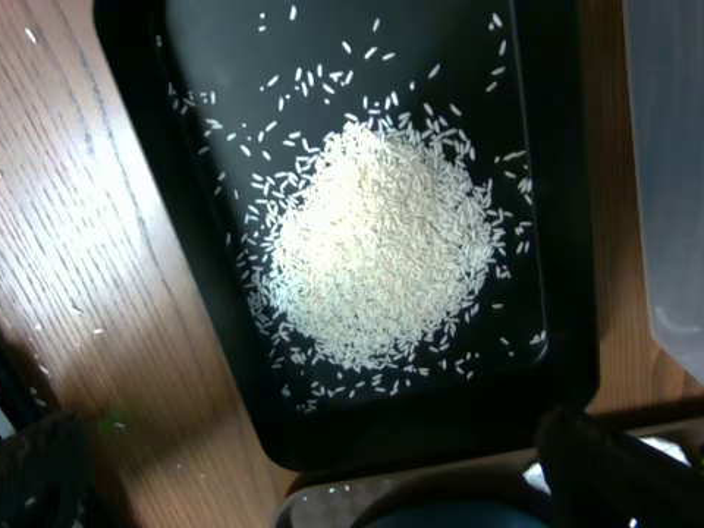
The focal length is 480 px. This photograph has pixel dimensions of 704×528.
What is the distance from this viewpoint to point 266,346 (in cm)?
28.7

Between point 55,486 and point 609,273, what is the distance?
11.30 inches

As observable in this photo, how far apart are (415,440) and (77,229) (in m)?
0.231

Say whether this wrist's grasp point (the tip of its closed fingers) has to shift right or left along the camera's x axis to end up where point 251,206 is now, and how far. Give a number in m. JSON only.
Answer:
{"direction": "left", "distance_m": 0.045}

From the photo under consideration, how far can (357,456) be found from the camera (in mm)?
282

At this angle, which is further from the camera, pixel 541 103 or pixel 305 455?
pixel 305 455

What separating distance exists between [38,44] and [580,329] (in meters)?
0.313

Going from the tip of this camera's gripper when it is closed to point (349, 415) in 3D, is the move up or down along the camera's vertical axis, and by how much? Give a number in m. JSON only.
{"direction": "down", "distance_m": 0.063}

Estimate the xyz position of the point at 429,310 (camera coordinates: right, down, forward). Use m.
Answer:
(0.044, 0.027, 0.283)

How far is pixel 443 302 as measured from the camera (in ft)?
0.926

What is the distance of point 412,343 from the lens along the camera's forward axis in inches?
11.50

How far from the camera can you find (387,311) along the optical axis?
11.11 inches

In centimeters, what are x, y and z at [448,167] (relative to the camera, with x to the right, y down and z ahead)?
(4.9, -5.0, 25.2)

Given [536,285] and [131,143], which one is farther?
[536,285]

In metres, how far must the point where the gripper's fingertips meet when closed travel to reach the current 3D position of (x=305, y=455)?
0.204

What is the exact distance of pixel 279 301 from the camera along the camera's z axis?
276mm

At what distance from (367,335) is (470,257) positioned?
0.244 feet

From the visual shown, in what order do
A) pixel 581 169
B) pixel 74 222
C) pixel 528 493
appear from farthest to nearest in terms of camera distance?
1. pixel 528 493
2. pixel 74 222
3. pixel 581 169

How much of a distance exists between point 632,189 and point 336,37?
17.5 cm

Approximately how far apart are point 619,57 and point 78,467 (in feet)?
0.898

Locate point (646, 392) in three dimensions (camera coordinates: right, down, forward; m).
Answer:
(0.186, 0.082, 0.319)

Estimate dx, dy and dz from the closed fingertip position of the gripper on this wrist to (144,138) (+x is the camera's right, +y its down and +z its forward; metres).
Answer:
(-0.084, -0.090, 0.112)

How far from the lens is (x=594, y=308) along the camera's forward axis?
0.820ft

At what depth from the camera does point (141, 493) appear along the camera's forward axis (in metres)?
0.335

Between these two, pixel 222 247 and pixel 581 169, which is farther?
pixel 222 247

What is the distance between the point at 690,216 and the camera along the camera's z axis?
23.1cm

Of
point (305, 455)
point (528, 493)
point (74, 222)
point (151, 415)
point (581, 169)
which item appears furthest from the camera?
point (528, 493)
